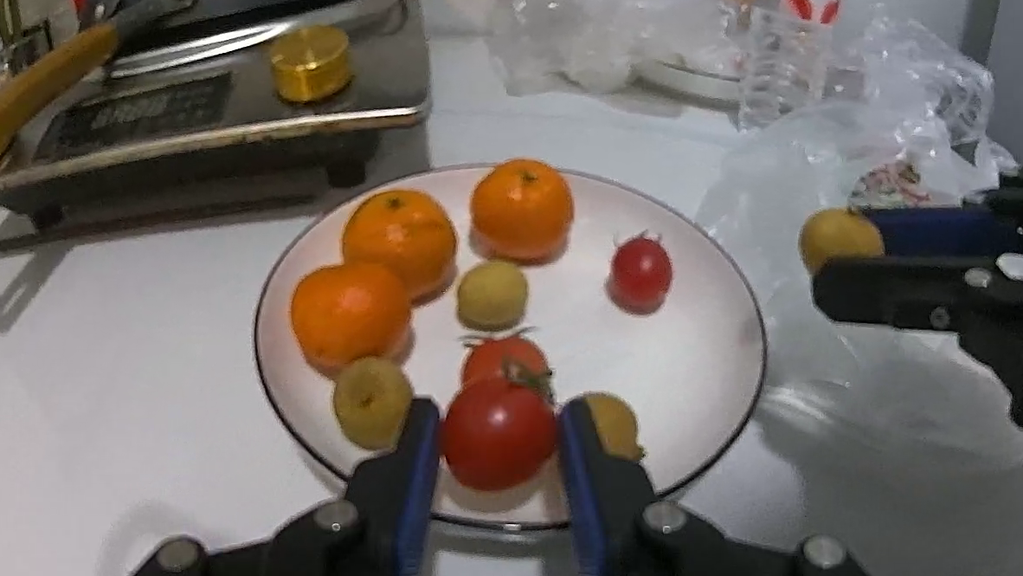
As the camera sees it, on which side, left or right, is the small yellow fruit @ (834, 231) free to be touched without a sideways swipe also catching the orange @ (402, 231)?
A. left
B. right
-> B
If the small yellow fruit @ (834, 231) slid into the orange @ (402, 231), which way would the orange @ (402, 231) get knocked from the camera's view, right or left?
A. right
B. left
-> B
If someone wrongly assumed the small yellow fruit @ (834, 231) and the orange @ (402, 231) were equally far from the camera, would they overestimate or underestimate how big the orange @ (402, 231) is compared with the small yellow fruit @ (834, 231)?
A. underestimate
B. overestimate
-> A
